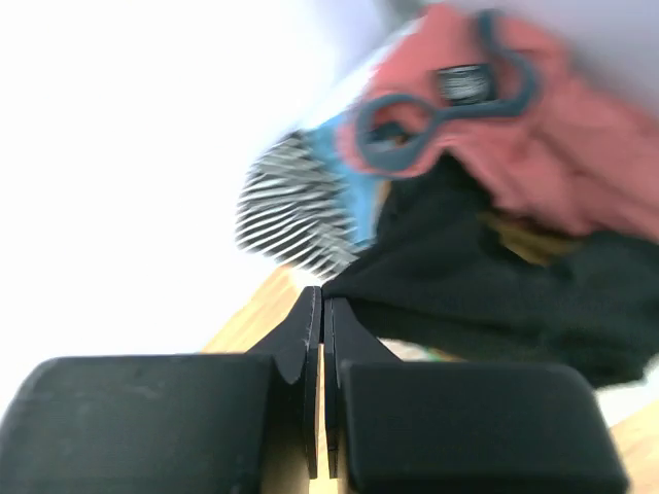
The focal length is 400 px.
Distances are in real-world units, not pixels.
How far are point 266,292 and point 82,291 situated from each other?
8.24 inches

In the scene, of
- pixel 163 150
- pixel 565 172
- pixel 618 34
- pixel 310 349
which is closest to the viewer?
pixel 310 349

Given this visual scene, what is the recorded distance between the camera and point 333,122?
15.63 inches

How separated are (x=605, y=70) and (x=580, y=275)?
0.437 feet

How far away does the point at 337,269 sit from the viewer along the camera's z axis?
37.3cm

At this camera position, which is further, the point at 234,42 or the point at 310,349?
the point at 234,42

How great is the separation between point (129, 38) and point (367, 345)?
0.290m

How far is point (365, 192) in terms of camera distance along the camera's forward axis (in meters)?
0.375

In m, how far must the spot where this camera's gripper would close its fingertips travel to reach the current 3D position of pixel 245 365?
0.115

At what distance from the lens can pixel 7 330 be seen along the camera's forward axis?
1.274ft

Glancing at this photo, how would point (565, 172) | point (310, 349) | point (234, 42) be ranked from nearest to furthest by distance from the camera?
point (310, 349) < point (565, 172) < point (234, 42)

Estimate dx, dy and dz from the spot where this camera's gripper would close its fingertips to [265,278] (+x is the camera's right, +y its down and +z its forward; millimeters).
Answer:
(-85, 24, 389)

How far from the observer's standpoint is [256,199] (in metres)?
0.407

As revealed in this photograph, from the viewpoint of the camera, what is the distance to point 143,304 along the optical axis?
18.75 inches

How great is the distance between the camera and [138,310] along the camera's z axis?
0.478 metres

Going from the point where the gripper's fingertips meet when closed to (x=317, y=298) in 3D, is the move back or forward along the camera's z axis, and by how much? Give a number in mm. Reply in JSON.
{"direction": "back", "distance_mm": 25}

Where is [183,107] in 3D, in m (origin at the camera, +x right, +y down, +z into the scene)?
(-0.123, -0.116, 0.335)

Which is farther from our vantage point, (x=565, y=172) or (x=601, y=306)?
(x=565, y=172)

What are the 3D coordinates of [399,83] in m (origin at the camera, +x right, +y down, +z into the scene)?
(0.058, -0.140, 0.345)

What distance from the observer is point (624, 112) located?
25.5cm

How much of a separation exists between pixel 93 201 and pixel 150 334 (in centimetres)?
24.0

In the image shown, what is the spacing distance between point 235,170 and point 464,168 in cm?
23.2

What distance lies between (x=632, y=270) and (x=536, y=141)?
0.101 m

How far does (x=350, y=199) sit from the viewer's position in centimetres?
38.4

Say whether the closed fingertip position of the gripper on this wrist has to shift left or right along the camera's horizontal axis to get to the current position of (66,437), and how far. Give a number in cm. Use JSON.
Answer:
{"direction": "left", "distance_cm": 1.7}

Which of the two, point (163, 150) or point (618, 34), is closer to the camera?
point (618, 34)

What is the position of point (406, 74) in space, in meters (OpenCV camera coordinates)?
(0.064, -0.145, 0.339)
